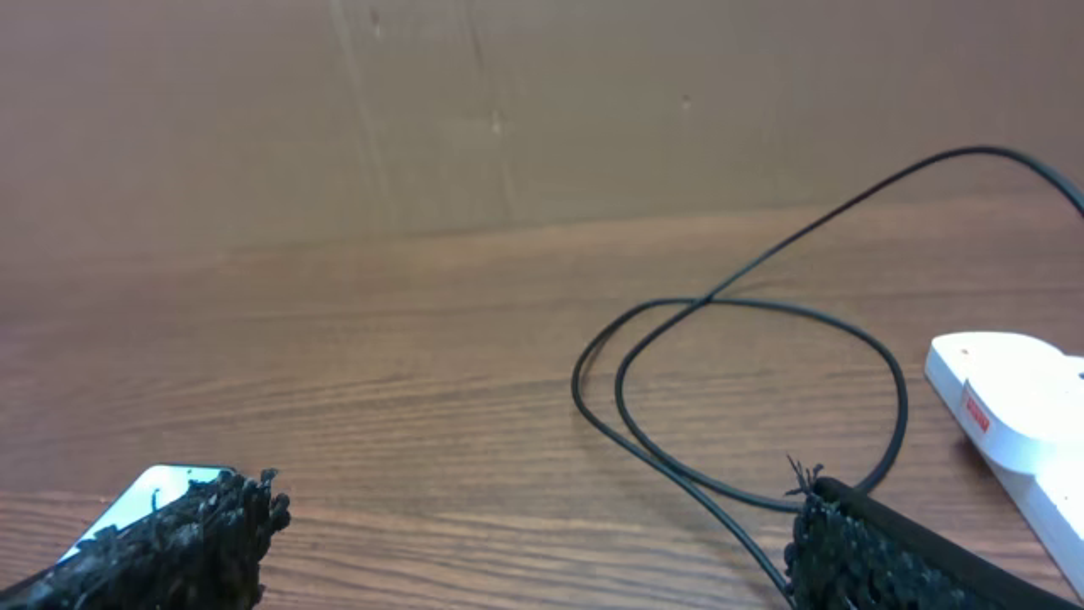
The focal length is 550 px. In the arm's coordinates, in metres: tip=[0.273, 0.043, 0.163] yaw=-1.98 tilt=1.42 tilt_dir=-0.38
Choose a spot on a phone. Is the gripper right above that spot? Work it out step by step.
Phone: at (160, 485)
Spot straight below the gripper: below the picture
Gap right in the picture ≈ -0.275 m
Gap up in the picture ≈ 0.167 m
Picture right, in the arm's axes = (cos(yaw), sin(yaw)) = (cos(-1.98), sin(-1.98)) = (-0.398, -0.917)
Picture up, in the arm's axes = (-sin(yaw), cos(yaw)) = (0.917, -0.398)
Move = gap right × picture right + gap up × picture up = -0.275 × (-0.398, -0.917) + 0.167 × (0.917, -0.398) = (0.263, 0.186) m
Target = tip + move = (0.273, 0.043) + (0.263, 0.186) = (0.536, 0.229) m
Distance to move = √(0.263² + 0.186²) = 0.322 m
Lined up (within 0.02 m)? 0.322 ≥ 0.02, so no
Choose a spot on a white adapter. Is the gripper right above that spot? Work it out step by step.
White adapter: at (1006, 380)
Spot straight below the gripper: below the picture
Gap right in the picture ≈ 0.206 m
Gap up in the picture ≈ 0.140 m
Picture right, in the arm's axes = (cos(yaw), sin(yaw)) = (cos(-1.98), sin(-1.98)) = (-0.398, -0.917)
Picture up, in the arm's axes = (-sin(yaw), cos(yaw)) = (0.917, -0.398)
Move = gap right × picture right + gap up × picture up = 0.206 × (-0.398, -0.917) + 0.140 × (0.917, -0.398) = (0.046, -0.245) m
Target = tip + move = (0.273, 0.043) + (0.046, -0.245) = (0.319, -0.202) m
Distance to move = √(0.046² + (-0.245)²) = 0.249 m
Lined up (within 0.02 m)? 0.249 ≥ 0.02, so no
